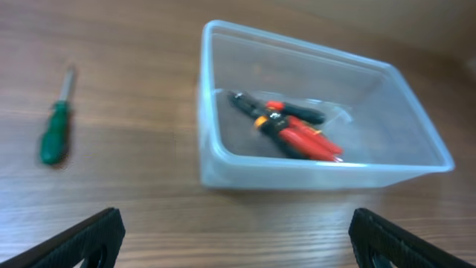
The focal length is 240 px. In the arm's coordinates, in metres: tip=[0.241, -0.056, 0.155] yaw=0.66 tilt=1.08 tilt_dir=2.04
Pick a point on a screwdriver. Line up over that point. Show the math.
Screwdriver: pixel (53, 149)
Spot straight below the gripper: (177, 264)
Offset right in the picture ≈ -0.132 m
Offset up in the picture ≈ 0.090 m
Picture right, in the arm's axes = (cos(yaw), sin(yaw)) = (cos(0.66), sin(0.66)) = (0.790, 0.613)
Picture up, in the arm's axes = (-sin(yaw), cos(yaw)) = (-0.613, 0.790)
Move = offset right × picture right + offset up × picture up = -0.132 × (0.790, 0.613) + 0.090 × (-0.613, 0.790) = (-0.159, -0.010) m
Goal = tip + move = (0.241, -0.056) + (-0.159, -0.010) = (0.082, -0.066) m
Length of the move = √((-0.159)² + (-0.010)²) = 0.159 m
Lined up already (within 0.02 m)? 0.159 ≥ 0.02, so no
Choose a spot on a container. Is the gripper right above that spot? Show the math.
Container: pixel (266, 64)
Spot straight below the gripper: (177, 264)
Offset right in the picture ≈ 0.083 m
Offset up in the picture ≈ 0.253 m
Picture right, in the arm's axes = (cos(yaw), sin(yaw)) = (cos(0.66), sin(0.66)) = (0.790, 0.613)
Picture up, in the arm's axes = (-sin(yaw), cos(yaw)) = (-0.613, 0.790)
Move = offset right × picture right + offset up × picture up = 0.083 × (0.790, 0.613) + 0.253 × (-0.613, 0.790) = (-0.090, 0.251) m
Goal = tip + move = (0.241, -0.056) + (-0.090, 0.251) = (0.151, 0.195) m
Length of the move = √((-0.090)² + 0.251²) = 0.267 m
Lined up (within 0.02 m)? 0.267 ≥ 0.02, so no
